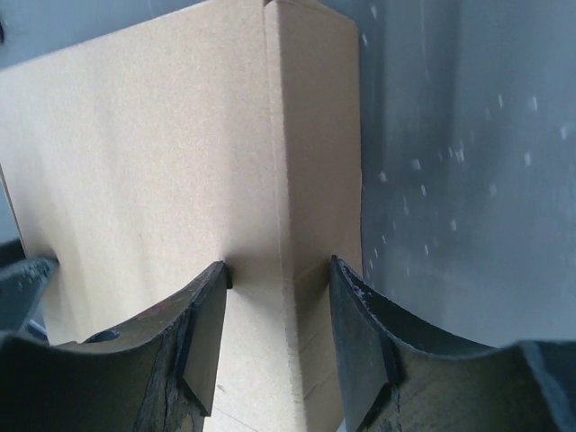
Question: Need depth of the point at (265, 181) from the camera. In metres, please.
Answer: 0.120 metres.

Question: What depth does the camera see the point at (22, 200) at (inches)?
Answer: 9.7 inches.

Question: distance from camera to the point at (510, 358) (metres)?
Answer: 0.037 metres.

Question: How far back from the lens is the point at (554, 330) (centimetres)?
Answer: 13.7 centimetres.

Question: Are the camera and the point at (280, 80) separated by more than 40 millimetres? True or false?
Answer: True.

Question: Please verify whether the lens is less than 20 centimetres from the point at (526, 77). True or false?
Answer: True.

